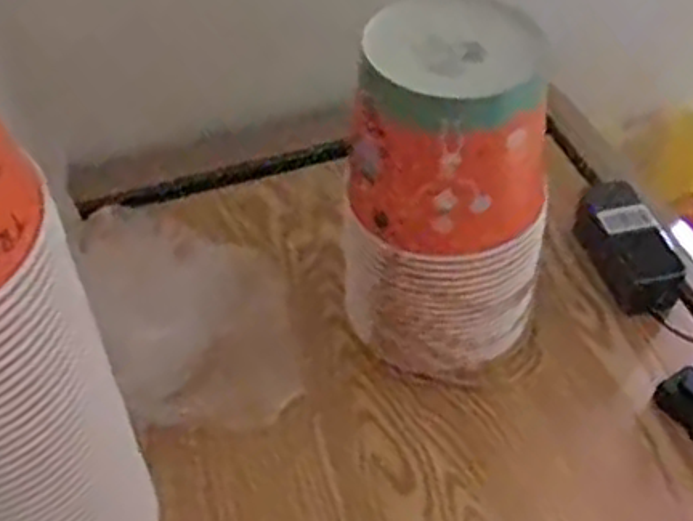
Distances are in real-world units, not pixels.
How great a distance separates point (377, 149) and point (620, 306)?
0.29 meters

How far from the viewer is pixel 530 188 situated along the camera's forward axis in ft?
2.18

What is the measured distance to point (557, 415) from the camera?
29.41 inches

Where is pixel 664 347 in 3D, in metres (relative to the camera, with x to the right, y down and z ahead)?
(0.268, 0.072, 0.770)

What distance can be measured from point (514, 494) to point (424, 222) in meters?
0.22

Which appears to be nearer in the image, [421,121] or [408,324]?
[421,121]

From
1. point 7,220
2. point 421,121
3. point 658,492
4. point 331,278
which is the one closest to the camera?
point 7,220

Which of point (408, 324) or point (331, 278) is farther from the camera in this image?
point (331, 278)

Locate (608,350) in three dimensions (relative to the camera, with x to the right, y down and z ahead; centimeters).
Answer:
(22.4, 7.6, 78.5)

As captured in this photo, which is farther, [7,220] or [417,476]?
[417,476]

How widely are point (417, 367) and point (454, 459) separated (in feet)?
0.28

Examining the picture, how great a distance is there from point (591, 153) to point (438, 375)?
1.258 feet

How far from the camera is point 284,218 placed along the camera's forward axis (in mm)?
913

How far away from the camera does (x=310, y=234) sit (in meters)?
0.89

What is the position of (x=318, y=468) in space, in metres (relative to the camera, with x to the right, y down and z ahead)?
(-0.021, 0.159, 0.711)

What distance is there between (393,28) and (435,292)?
0.19 metres

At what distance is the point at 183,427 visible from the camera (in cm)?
72.1

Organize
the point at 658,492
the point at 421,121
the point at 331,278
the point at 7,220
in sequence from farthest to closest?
the point at 331,278 → the point at 658,492 → the point at 421,121 → the point at 7,220

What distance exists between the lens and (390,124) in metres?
0.65

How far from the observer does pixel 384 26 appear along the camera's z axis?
0.64m

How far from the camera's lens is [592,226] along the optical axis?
86.0 cm

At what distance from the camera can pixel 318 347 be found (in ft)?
2.51

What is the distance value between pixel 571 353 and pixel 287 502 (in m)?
0.27
